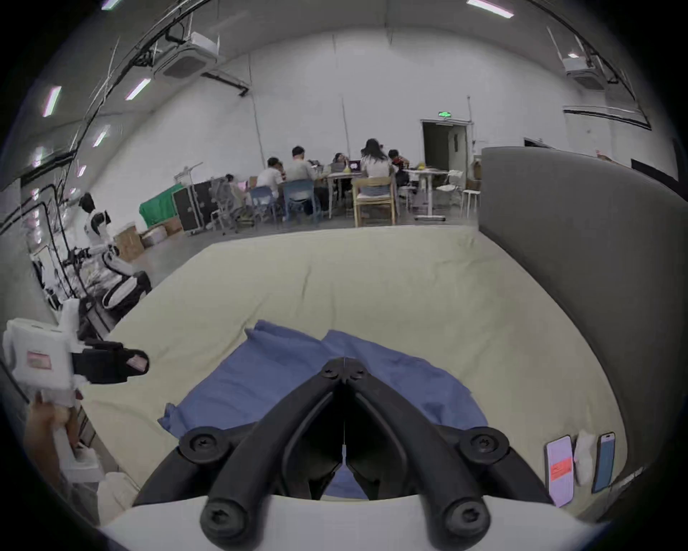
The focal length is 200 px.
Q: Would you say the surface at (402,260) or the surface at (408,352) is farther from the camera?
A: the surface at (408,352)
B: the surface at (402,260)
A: B
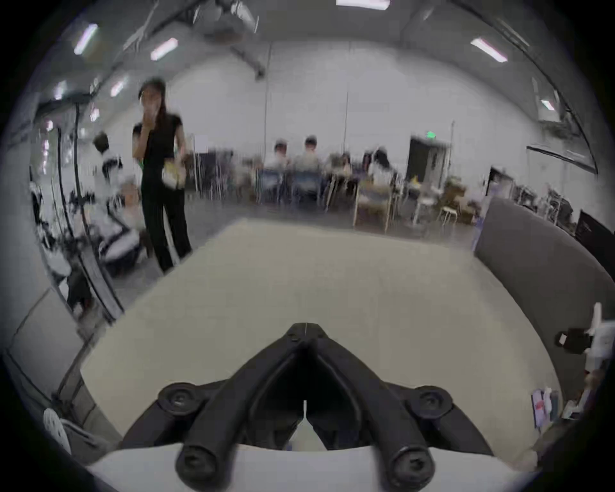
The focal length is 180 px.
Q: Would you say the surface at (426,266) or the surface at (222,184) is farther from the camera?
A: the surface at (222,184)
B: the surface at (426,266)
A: A
